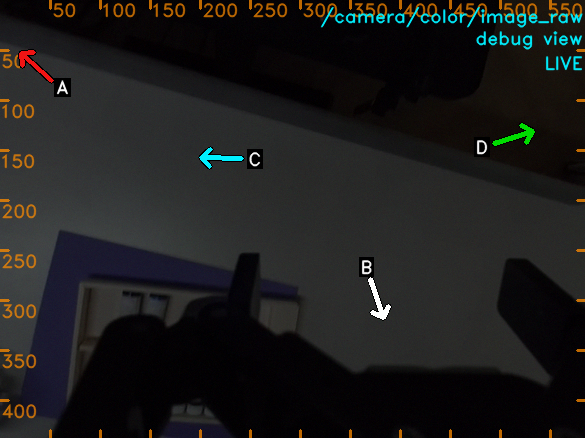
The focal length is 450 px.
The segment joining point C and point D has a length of 1307 mm.
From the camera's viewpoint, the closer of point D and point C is point C.
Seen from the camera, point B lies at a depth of 674 mm.
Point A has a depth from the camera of 553 mm.
